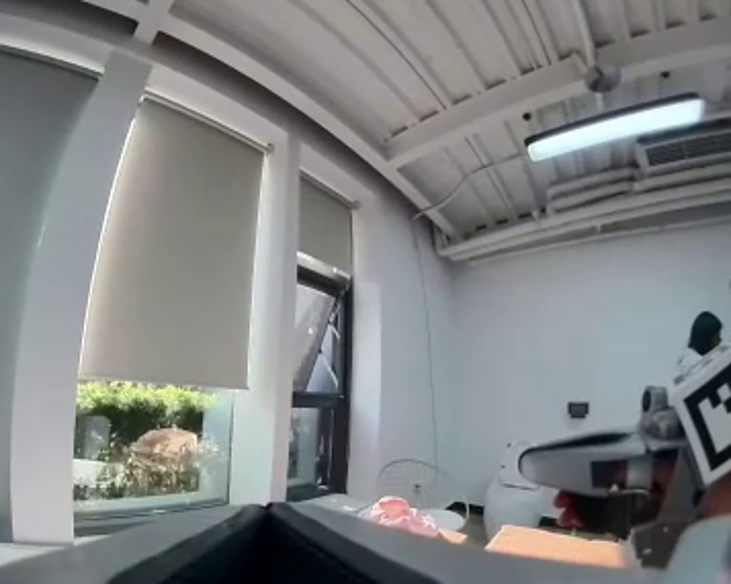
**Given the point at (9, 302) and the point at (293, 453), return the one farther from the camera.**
the point at (293, 453)

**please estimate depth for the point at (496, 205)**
3.10 metres

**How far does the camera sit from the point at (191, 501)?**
1.13 metres

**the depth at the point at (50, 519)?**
0.44 metres

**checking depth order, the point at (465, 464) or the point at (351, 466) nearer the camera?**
the point at (351, 466)

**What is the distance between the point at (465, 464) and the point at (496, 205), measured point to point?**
2.48 metres

